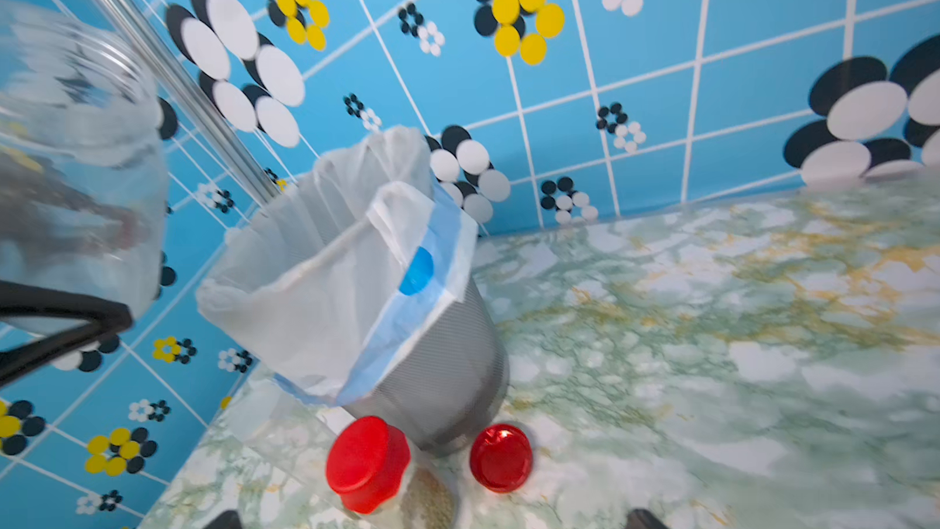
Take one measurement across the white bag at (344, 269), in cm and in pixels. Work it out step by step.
Physical size ≈ 18.2 cm
Edge pixels: (258, 356), (433, 180)
Apparent size = √((433 - 258)² + (356 - 180)²) = 248 px
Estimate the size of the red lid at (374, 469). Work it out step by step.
Physical size ≈ 6.6 cm
Edge pixels: (333, 444), (400, 485)
Apparent size = √((400 - 333)² + (485 - 444)²) = 79 px
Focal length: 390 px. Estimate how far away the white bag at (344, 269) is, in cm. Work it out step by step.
Distance = focal length × physical size / apparent size = 390 × 18.2 / 248 = 28.6 cm
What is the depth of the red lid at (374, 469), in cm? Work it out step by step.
Distance = focal length × physical size / apparent size = 390 × 6.6 / 79 = 32.6 cm
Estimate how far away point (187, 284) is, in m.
0.768
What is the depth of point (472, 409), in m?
0.436
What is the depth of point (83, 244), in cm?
18.2
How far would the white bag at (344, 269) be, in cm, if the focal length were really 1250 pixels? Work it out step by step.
Distance = focal length × physical size / apparent size = 1250 × 18.2 / 248 = 91.7 cm
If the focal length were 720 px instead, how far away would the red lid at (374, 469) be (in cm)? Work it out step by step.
Distance = focal length × physical size / apparent size = 720 × 6.6 / 79 = 60.2 cm
